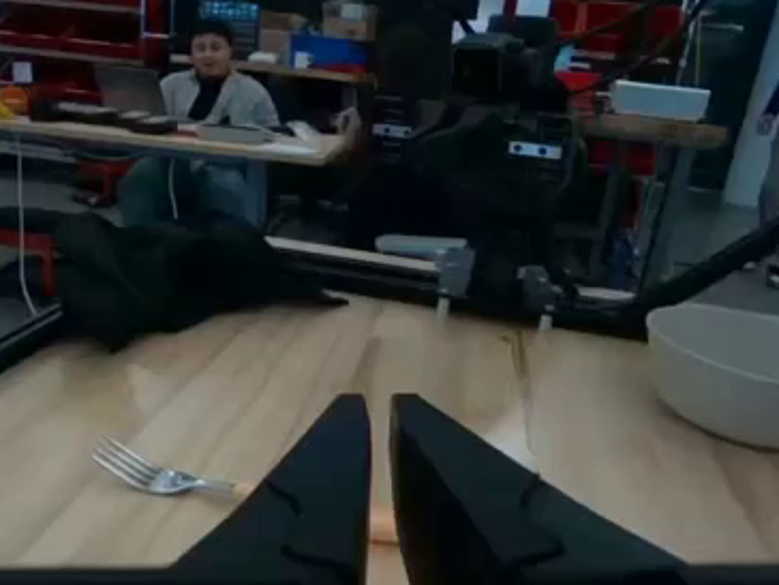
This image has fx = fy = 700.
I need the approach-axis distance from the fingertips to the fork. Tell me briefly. It's 26.2 cm.
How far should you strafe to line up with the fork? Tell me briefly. 11.1 cm to the left, roughly.
